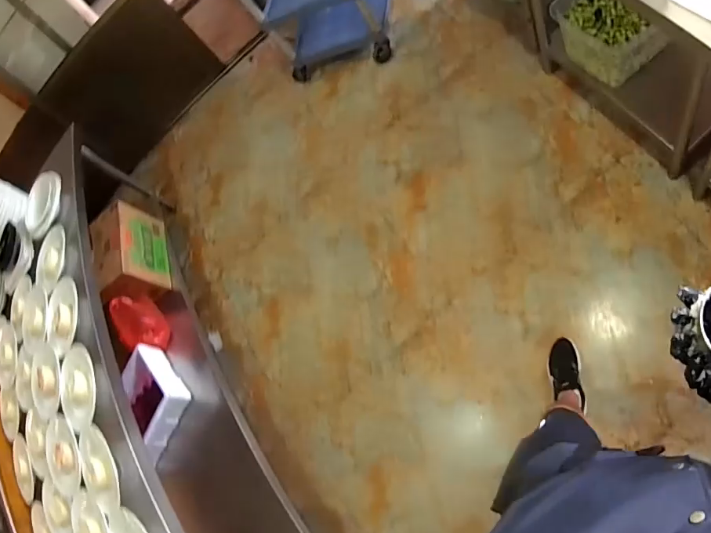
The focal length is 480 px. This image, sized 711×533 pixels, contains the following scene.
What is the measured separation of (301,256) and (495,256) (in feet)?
2.699

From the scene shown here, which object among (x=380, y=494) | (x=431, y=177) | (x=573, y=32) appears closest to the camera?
(x=573, y=32)

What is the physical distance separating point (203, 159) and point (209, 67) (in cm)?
53.5

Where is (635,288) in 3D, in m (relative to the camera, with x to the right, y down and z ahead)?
(0.901, 0.084, 1.375)

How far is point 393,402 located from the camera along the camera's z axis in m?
1.685

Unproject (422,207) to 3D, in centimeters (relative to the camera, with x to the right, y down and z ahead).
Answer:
(25.4, -22.5, 181.7)

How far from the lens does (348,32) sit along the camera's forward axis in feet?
6.288

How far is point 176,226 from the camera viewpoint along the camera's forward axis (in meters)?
2.474

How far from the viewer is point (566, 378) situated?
1366 mm

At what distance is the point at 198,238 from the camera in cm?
237.9

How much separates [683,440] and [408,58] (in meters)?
1.941

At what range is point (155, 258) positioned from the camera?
2.073 meters

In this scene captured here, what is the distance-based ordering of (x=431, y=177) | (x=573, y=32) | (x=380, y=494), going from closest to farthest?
(x=573, y=32) → (x=380, y=494) → (x=431, y=177)

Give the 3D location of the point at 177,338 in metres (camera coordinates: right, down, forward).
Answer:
(-0.779, 0.305, 1.948)

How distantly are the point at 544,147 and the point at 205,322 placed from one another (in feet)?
5.600

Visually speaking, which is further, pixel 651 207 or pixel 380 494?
pixel 380 494

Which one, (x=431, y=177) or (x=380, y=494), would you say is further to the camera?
(x=431, y=177)

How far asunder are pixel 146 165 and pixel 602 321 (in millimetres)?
2604

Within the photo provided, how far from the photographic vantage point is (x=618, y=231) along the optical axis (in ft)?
4.733

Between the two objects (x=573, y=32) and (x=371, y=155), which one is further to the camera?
(x=371, y=155)

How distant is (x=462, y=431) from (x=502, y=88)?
4.426 ft

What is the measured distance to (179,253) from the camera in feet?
7.848

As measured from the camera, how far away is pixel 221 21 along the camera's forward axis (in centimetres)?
277.5
